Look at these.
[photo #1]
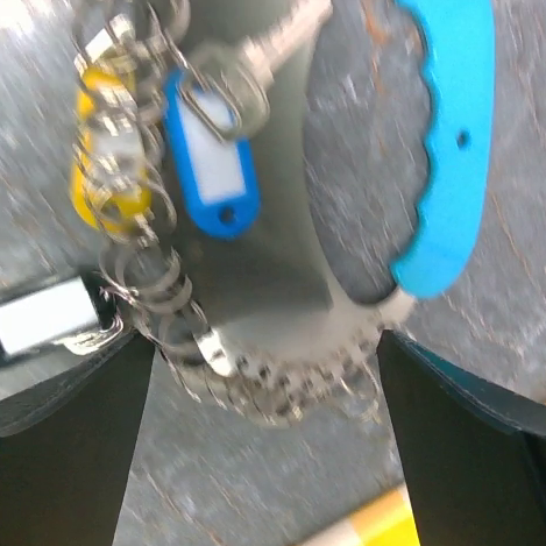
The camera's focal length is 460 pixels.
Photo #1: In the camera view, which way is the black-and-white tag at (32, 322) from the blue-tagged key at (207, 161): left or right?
left
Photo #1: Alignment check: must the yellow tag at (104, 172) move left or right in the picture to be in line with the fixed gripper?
right
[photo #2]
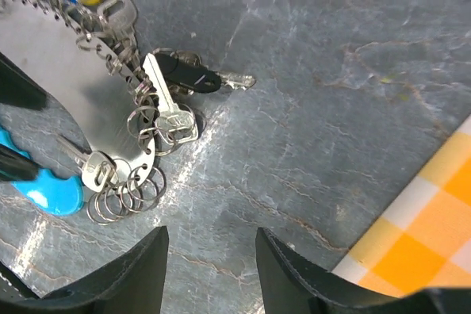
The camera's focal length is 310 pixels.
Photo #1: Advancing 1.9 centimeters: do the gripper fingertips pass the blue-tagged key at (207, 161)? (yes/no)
no
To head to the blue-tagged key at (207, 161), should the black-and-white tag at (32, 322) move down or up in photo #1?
up
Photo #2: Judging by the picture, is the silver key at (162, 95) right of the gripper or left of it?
left
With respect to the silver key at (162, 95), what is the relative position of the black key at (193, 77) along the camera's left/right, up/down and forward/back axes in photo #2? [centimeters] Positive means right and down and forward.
+1.7, -1.0, +0.1
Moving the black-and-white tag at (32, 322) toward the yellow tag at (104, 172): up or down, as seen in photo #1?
up
